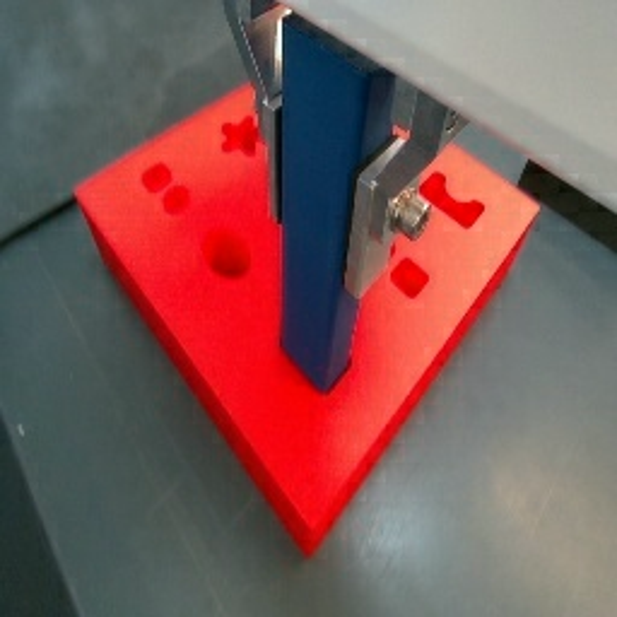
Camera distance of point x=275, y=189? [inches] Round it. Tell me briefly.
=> The depth of point x=275, y=189 is 5 inches.
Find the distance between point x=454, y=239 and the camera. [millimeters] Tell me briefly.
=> Looking through the camera, point x=454, y=239 is about 243 millimeters away.
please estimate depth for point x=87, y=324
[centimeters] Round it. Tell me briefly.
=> The camera sees point x=87, y=324 at a depth of 26 centimeters.
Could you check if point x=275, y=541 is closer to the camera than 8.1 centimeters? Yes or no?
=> No
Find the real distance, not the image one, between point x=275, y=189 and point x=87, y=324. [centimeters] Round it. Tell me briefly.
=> Between point x=275, y=189 and point x=87, y=324, the distance is 19 centimeters.
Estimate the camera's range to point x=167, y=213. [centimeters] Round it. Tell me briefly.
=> In this image, the depth of point x=167, y=213 is roughly 25 centimeters.
